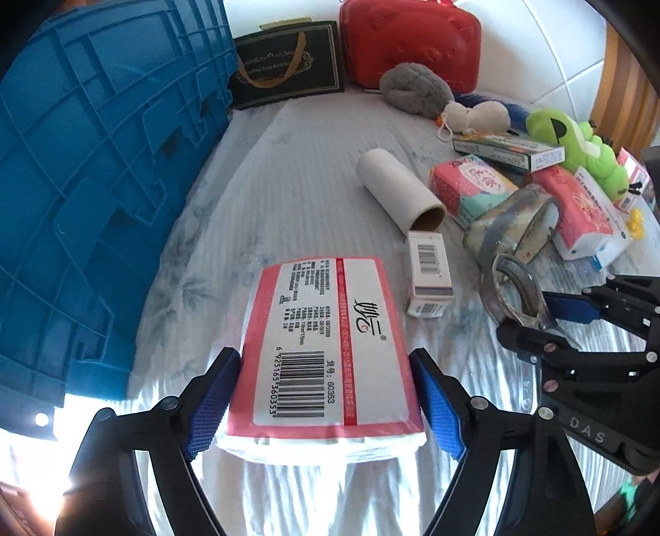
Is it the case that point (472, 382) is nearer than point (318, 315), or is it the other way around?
point (318, 315)

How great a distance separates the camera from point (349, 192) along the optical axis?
265 millimetres

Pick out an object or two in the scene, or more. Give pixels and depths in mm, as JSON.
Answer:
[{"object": "pink-and-white plastic-wrapped tissue pack", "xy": [326, 346], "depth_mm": 103}, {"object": "pale striped bedsheet", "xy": [289, 173], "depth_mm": 296}]

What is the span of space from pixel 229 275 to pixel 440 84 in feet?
1.421

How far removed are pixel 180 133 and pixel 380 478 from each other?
35.3 centimetres

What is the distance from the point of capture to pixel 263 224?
0.256 meters

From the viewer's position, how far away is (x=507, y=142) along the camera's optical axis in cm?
21.5

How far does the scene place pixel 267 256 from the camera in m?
0.234

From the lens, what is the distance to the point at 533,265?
193mm

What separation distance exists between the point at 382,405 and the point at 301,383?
0.033 m

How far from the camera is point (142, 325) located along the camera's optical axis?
0.702 feet

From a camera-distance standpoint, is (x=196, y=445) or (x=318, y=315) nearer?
(x=196, y=445)

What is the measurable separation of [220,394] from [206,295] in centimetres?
15.3

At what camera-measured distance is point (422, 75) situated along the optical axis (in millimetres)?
298

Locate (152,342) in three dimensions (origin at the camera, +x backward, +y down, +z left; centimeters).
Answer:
(-19.9, 5.9, 16.5)

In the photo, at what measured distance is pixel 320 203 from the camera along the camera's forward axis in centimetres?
26.2

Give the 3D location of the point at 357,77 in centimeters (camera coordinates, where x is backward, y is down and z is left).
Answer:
(-40.2, -42.2, -6.8)
